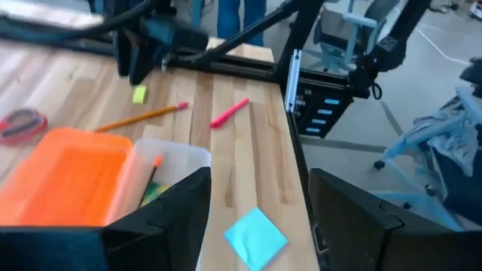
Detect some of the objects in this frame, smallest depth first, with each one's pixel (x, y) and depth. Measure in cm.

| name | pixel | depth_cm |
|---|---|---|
| orange plastic lid | [71, 178] | 38.9 |
| blue sticky note | [254, 239] | 39.1 |
| clear plastic container | [179, 161] | 45.4 |
| pink marker | [221, 119] | 54.0 |
| orange pencil | [181, 105] | 54.4 |
| yellow eraser | [140, 92] | 54.6 |
| office chair | [456, 172] | 112.1 |
| office chair | [342, 38] | 200.3 |

